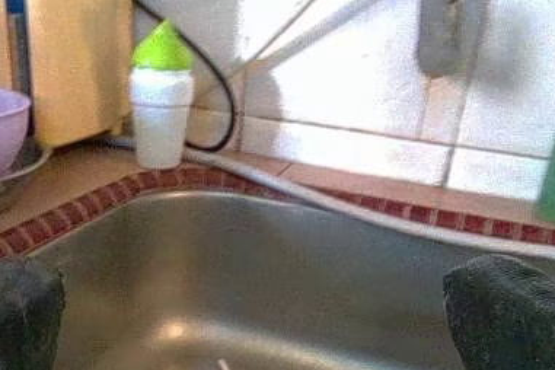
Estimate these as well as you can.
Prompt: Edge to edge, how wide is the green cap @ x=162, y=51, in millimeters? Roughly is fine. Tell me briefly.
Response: 38 millimeters or so.

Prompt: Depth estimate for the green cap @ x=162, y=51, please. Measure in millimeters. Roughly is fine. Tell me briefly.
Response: Around 462 millimeters.

